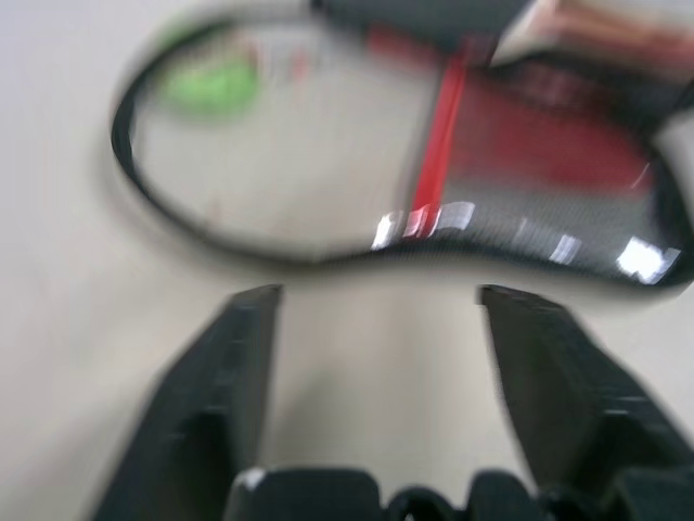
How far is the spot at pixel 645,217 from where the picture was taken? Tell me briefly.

I'd say 18.7 centimetres.

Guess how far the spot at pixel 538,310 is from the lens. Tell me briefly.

That's 8.2 centimetres.

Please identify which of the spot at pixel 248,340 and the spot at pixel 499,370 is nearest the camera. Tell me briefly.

The closer one is the spot at pixel 248,340.

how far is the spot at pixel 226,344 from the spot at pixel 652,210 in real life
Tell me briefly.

About 20.0 centimetres, straight-line.

